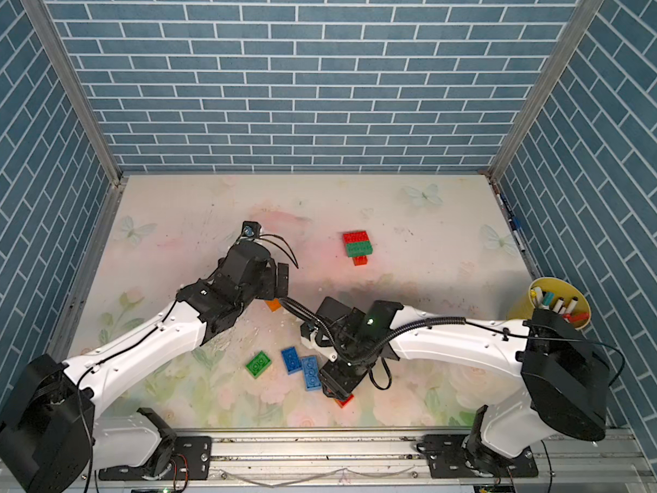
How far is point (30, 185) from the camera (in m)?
0.86
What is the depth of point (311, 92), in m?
1.05
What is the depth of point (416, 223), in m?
1.14
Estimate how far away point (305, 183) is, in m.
1.22
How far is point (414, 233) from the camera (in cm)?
109.8
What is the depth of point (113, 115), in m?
1.10
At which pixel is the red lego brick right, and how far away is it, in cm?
(357, 237), 103.9 cm
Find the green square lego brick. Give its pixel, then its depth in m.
(257, 365), 0.852 m
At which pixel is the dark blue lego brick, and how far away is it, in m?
(292, 361), 0.856 m
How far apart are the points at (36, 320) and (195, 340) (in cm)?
54.5
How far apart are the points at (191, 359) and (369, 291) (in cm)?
44.4
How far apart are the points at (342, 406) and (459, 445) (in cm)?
22.8
